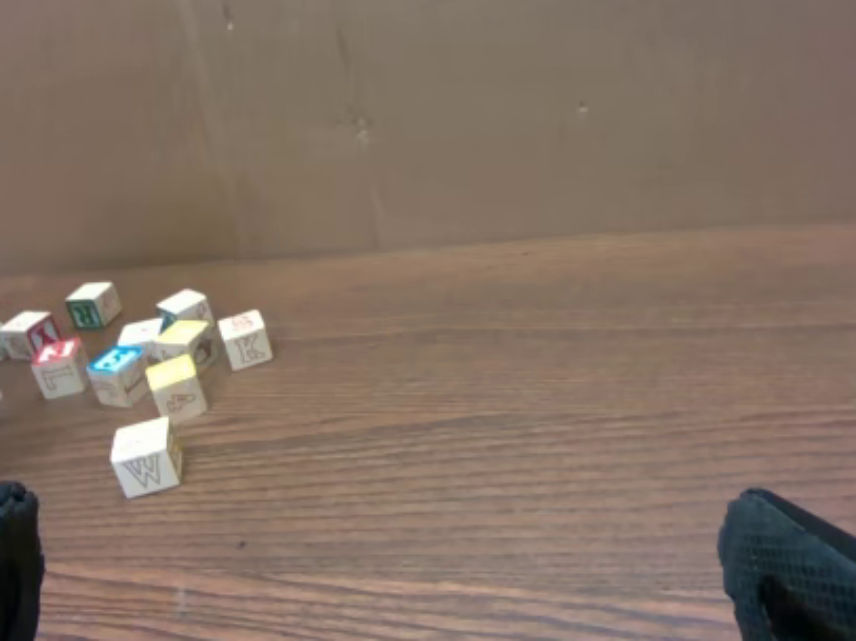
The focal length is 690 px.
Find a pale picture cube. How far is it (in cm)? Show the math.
Pixel: (146, 452)
Endpoints: (138, 425), (155, 491)
Apparent span = √((155 - 138)² + (491 - 425)²) = 68 px
Actual span ≈ 3.8 cm
Distance = focal length · actual span / apparent span = 690 · 3.8 / 68 = 38.6 cm
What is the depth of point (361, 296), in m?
0.577
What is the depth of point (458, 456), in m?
0.380
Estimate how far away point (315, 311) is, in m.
0.565
